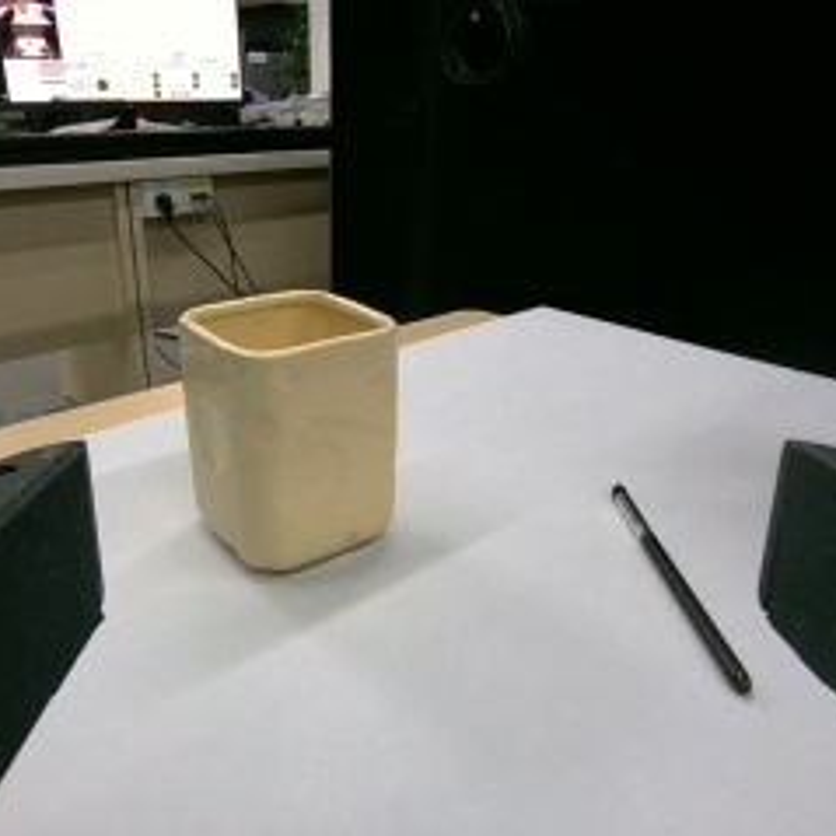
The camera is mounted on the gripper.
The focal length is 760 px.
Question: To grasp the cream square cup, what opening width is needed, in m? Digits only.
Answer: 0.095

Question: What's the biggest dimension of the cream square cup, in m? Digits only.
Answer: 0.134

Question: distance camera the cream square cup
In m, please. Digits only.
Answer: 0.319

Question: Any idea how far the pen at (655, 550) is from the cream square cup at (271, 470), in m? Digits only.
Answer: 0.186

